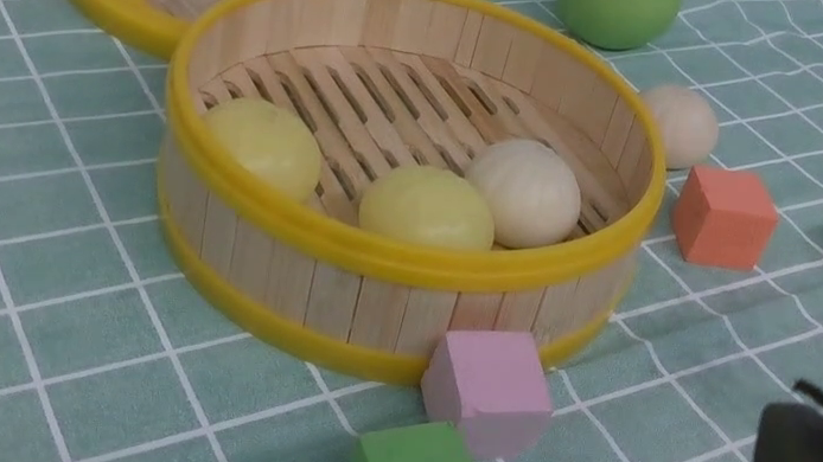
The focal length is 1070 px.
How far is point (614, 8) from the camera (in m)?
0.654
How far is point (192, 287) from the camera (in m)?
0.433
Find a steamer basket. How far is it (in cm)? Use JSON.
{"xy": [419, 75], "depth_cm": 55.0}
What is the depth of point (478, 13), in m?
0.550
